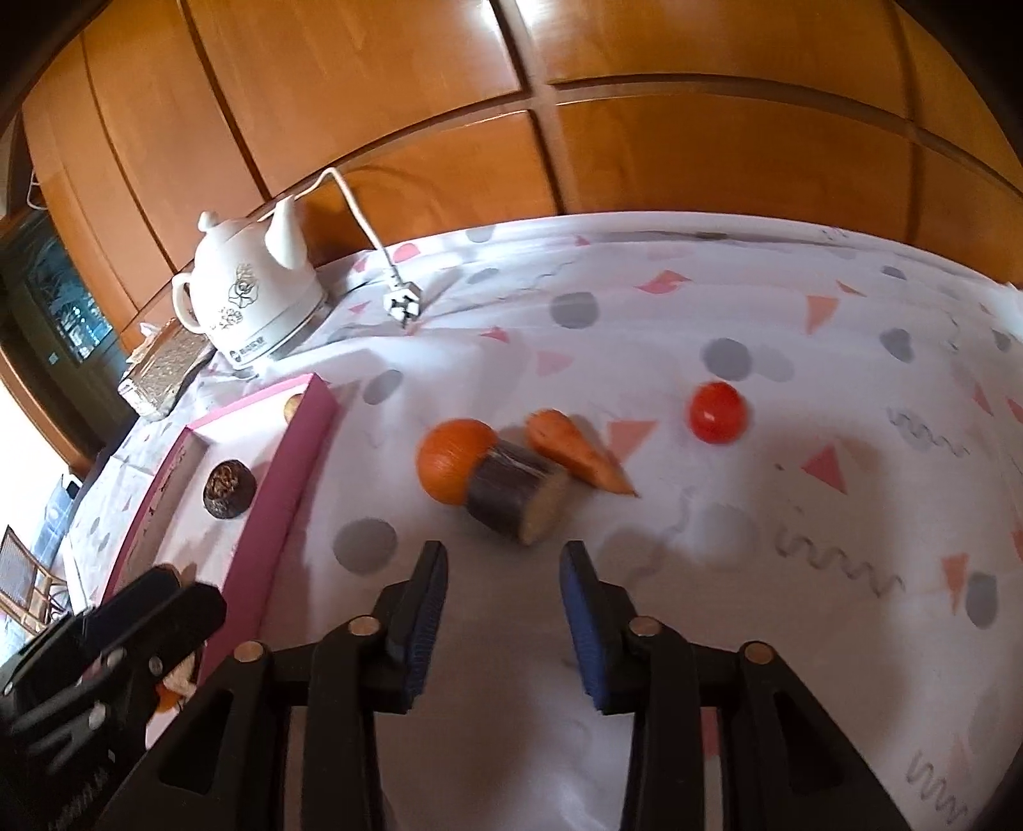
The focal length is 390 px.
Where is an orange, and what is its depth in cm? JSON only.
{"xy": [452, 448], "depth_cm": 15.9}
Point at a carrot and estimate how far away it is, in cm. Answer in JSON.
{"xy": [552, 434], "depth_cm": 17.2}
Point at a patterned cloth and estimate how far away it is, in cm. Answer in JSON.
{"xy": [754, 552], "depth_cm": 12.7}
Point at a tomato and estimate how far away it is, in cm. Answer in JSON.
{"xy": [719, 413], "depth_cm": 15.4}
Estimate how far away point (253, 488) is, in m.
0.217
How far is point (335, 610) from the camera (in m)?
0.153
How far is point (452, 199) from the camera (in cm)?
35.4
